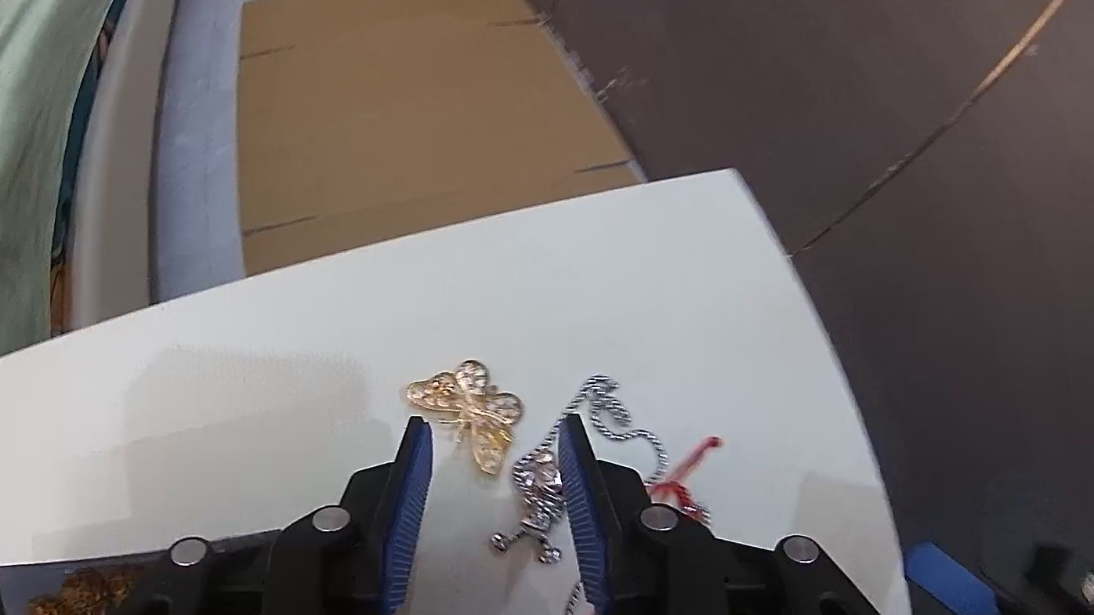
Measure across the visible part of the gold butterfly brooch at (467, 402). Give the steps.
Physical span: about 3.6 cm
Edge pixels: (437, 374), (511, 443)
Apparent span = sqrt((511 - 437)^2 + (443 - 374)^2) = 101 px
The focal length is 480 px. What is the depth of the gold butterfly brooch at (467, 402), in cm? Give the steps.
Distance = focal length * physical span / apparent span = 480 * 3.6 / 101 = 17.1 cm
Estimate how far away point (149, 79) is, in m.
0.560
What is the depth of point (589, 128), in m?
0.872
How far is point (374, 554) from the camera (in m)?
0.072
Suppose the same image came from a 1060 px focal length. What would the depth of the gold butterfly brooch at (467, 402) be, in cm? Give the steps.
Distance = focal length * physical span / apparent span = 1060 * 3.6 / 101 = 37.8 cm
